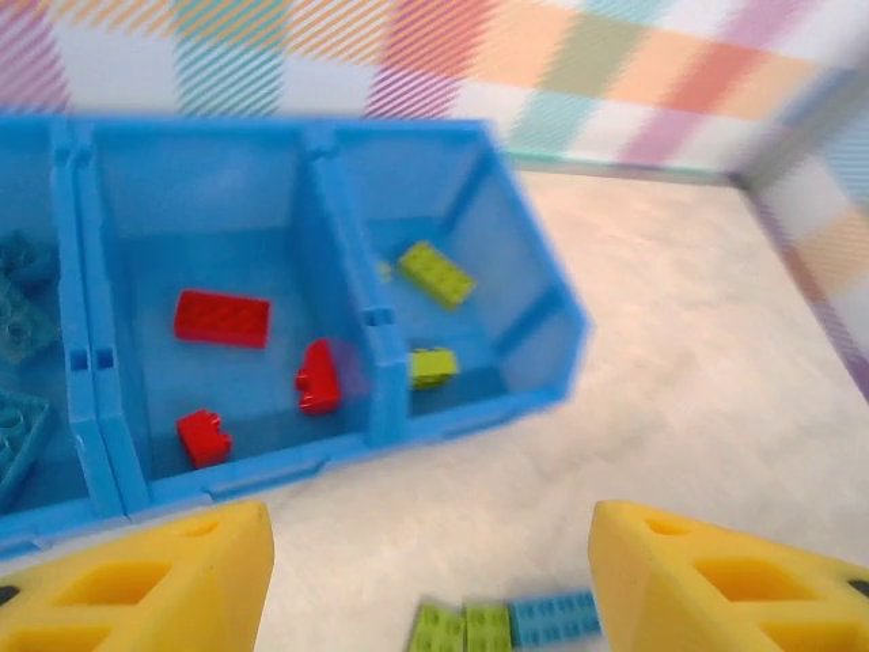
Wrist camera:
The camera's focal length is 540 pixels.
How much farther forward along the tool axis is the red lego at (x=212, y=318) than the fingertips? about 28 centimetres
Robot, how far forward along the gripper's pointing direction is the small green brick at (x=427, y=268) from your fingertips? about 38 centimetres
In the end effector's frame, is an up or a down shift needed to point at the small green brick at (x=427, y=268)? down
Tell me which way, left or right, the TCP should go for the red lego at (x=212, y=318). left
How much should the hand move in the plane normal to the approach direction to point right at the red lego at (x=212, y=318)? left: 16 centimetres and down: 9 centimetres
